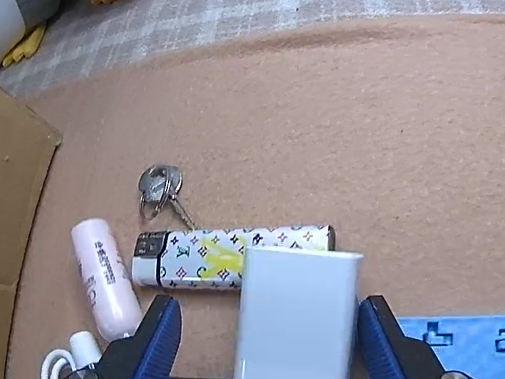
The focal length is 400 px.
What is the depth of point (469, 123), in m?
0.140
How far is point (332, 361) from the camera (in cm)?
10.1
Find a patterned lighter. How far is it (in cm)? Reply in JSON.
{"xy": [226, 258], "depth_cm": 14.4}
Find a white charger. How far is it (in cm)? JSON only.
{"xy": [297, 327], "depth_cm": 10.5}
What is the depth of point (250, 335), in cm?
10.9
